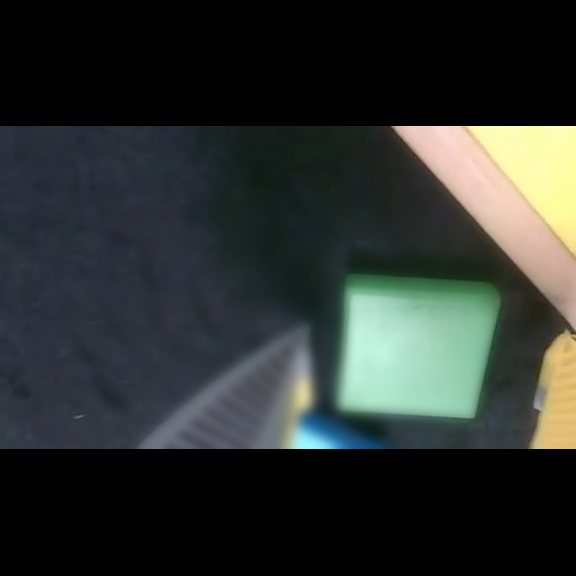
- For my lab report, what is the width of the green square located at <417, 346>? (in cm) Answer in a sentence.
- Width-wise, the green square located at <417, 346> comes in at 3.5cm.
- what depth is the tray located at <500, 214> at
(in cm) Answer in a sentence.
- From the lens, the tray located at <500, 214> is about 10.9cm away.
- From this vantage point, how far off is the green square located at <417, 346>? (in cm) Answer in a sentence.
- The green square located at <417, 346> lies at roughly 12.0cm from the camera.
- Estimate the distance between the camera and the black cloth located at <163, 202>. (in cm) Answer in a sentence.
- The z-distance from the camera to the black cloth located at <163, 202> is 11.3cm.
